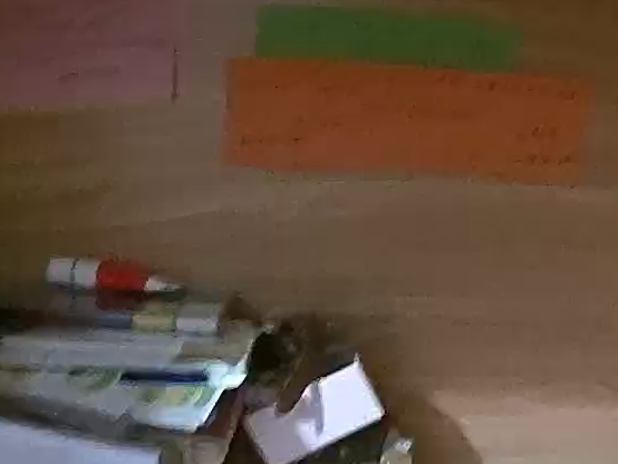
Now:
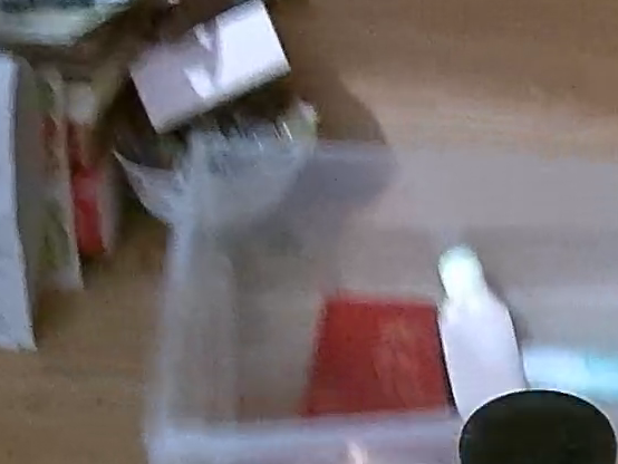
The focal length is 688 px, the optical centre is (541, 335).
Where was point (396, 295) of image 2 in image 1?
out of view
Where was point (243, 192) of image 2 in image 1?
out of view
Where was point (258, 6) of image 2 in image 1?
[354, 365]
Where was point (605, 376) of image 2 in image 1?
out of view
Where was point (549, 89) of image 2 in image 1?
[614, 388]
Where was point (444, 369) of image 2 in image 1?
out of view
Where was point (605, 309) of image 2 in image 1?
out of view
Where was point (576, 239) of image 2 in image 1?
out of view
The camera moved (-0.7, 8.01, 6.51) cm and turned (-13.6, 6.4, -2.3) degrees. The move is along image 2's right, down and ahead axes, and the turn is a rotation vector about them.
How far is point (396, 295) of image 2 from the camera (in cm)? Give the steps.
Same point in image 1: out of view, so can't triangulate
Depth ≈ 33.0 cm
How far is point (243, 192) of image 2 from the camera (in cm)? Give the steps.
Same point in image 1: out of view, so can't triangulate
Depth ≈ 27.2 cm
